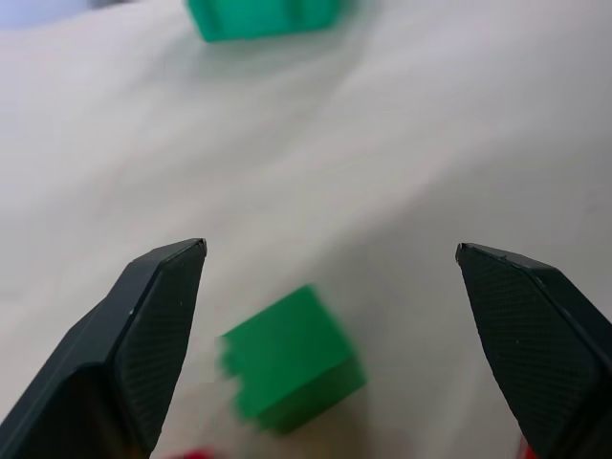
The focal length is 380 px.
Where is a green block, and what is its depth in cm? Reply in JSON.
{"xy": [292, 358], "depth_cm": 11.5}
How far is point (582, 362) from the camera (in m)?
0.06
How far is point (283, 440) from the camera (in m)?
0.13
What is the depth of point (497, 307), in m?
0.08
